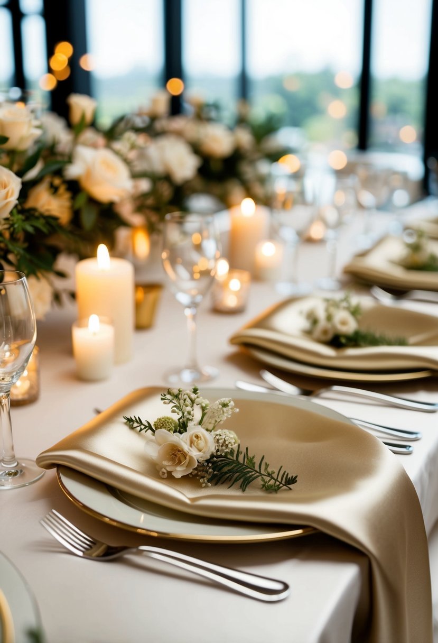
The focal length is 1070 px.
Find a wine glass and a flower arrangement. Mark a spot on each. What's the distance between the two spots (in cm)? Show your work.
Wine glass: at (190, 277), depth ~ 117.4 cm
Flower arrangement: at (204, 444), depth ~ 89.6 cm
Difference in the image plane ~ 15.2 cm
Depth difference = 117.4 - 89.6 = 27.8 cm
Distance = sqrt(difference in the image plane**2 + depth difference**2) = sqrt(15.2**2 + 27.8**2) = 31.7 cm
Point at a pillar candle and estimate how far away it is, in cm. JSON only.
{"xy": [108, 297], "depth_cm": 124.7}
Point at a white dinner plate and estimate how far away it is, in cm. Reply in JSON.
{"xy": [172, 517], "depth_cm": 85.9}
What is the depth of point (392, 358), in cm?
116.8
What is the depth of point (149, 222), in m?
1.680
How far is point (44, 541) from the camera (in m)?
0.863
